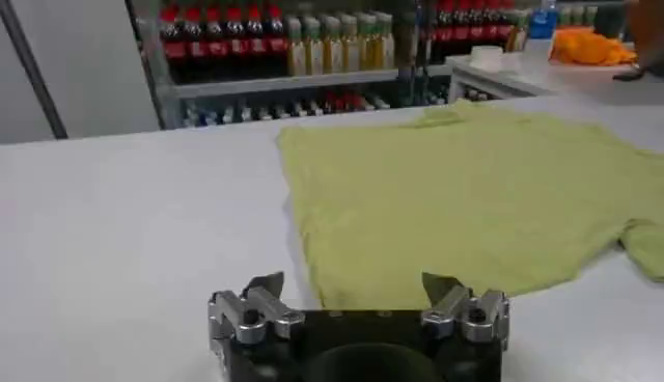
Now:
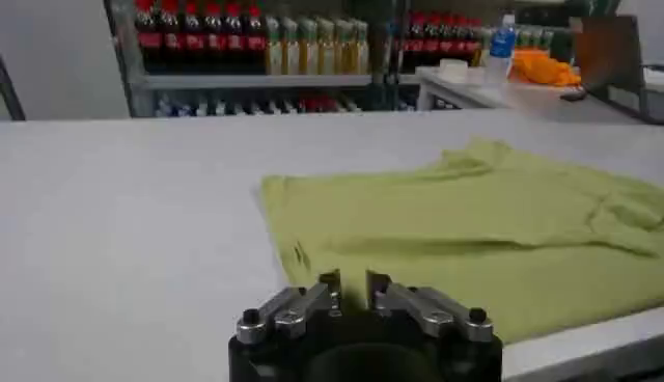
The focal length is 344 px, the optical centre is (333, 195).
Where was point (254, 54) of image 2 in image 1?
[277, 56]
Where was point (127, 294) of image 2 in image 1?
[147, 326]
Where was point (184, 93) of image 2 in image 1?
[210, 101]
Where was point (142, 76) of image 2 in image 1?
[170, 87]
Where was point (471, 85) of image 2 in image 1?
[507, 72]
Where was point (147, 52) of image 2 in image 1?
[174, 63]
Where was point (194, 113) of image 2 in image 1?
[221, 120]
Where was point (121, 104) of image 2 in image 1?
[151, 116]
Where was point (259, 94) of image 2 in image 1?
[285, 97]
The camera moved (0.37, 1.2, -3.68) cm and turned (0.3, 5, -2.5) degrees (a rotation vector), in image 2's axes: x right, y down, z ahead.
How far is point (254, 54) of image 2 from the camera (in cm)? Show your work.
Match in image 1: (277, 56)
Lens distortion: small
Corrected for the turn = (277, 56) rotated by (-0.3, -5, 2.5) degrees = (252, 53)
Disparity in x = 252 - 254 = -2 px, too small to triangulate
Estimated depth ≈ 130.6 cm
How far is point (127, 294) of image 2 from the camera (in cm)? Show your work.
Match in image 1: (147, 326)
Lens distortion: small
Corrected for the turn = (147, 326) rotated by (-0.3, -5, 2.5) degrees = (100, 326)
Disparity in y = 326 - 294 = 32 px
Pixels from centre = 326 - 195 = 131 px
Depth = (focal length · move down - pixels from centre · move ahead) / disparity = (344 · 1.2 - 131 · (-3.68)) / 32 = (412.8 - (-482.08)) / 32 = 894.88 / 32 = 28.0 cm
